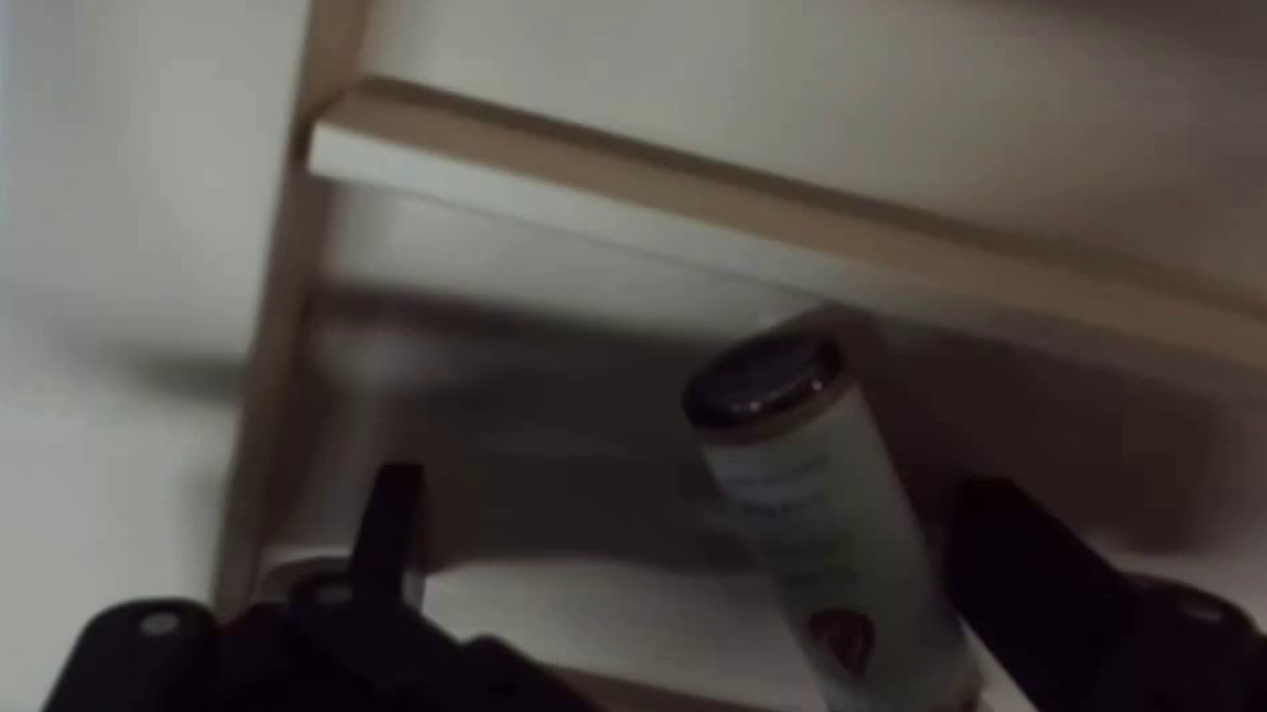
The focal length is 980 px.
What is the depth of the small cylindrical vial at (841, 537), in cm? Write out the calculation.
Real span ≈ 2.2 cm
Edge pixels: (767, 573), (909, 505)
Apparent span = √((909 − 767)² + (573 − 505)²) = 157 px
Distance = focal length × real span / apparent span = 980 × 2.2 / 157 = 13.7 cm
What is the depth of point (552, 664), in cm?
17.1
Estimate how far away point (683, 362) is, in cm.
14.9
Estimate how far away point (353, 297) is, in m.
0.146
